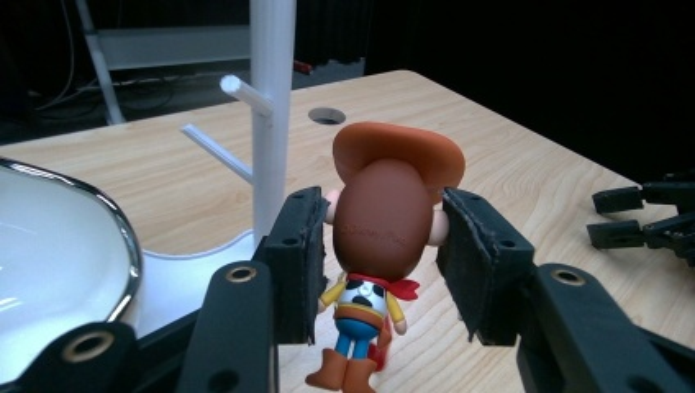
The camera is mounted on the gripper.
* **the small cowboy figurine at (386,221) depth value:** 9.1 centimetres
* **pixel (464,375) or pixel (172,207) farther away:** pixel (172,207)
* **closer one (pixel (328,63), pixel (577,338)):** pixel (577,338)
